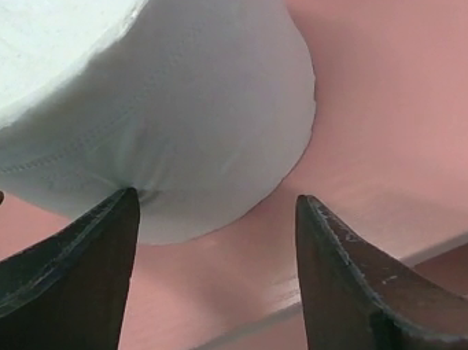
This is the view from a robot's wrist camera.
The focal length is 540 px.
<question>Camera distance of the white paper towel roll? [cm]</question>
<answer>Approximately 11.1cm</answer>
<question>Is the white paper towel roll to the gripper's left or to its right?</question>
<answer>Left</answer>
